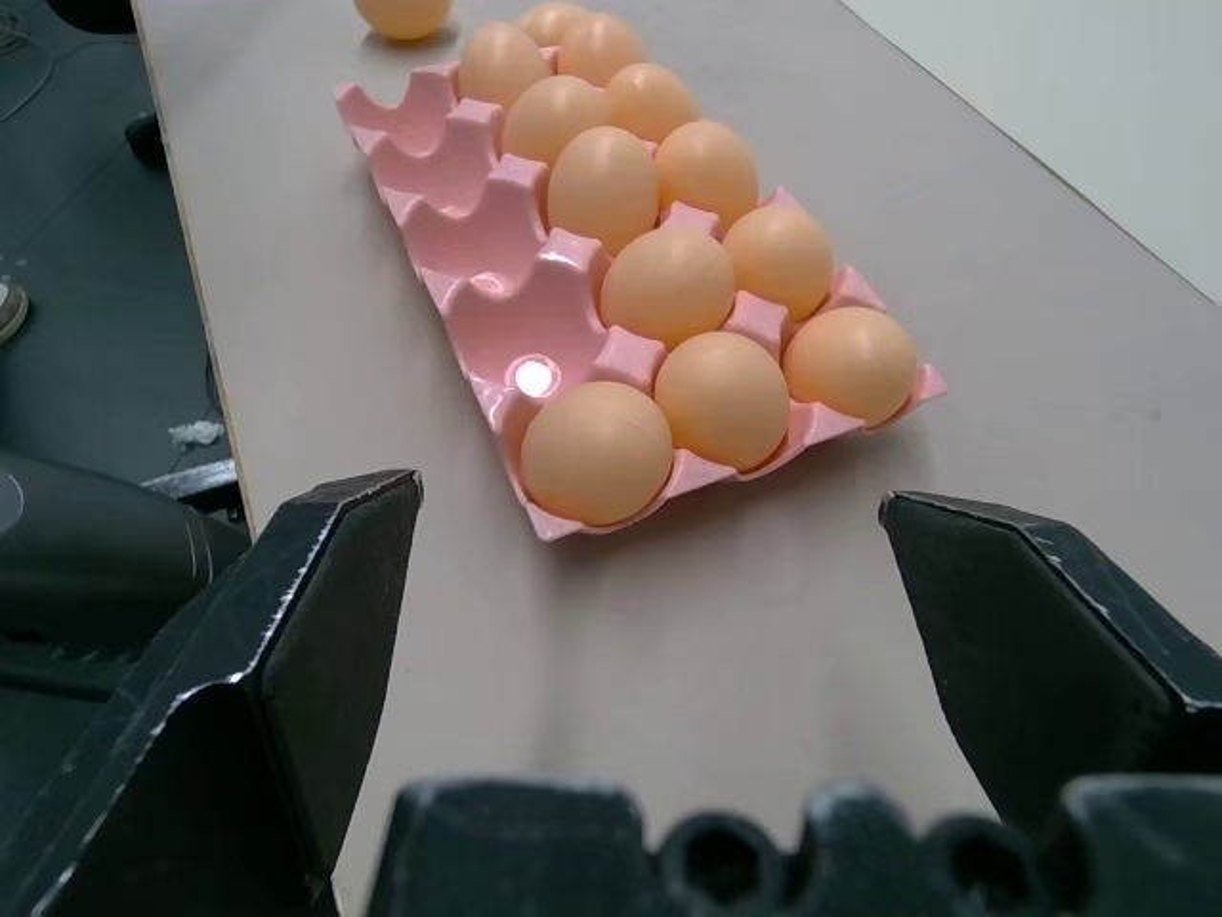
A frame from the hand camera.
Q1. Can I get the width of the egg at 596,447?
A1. Around 0.040 m across.

